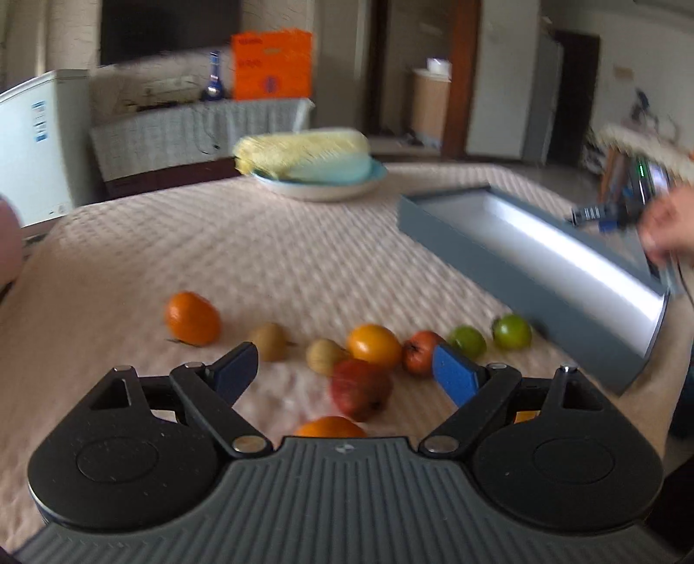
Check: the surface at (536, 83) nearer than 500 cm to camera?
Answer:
yes
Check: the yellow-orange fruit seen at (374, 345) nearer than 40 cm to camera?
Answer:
yes
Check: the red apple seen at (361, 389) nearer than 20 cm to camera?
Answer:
yes
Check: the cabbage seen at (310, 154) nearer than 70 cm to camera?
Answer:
yes
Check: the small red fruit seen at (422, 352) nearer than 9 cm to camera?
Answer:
no
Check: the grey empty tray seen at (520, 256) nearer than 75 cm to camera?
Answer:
yes
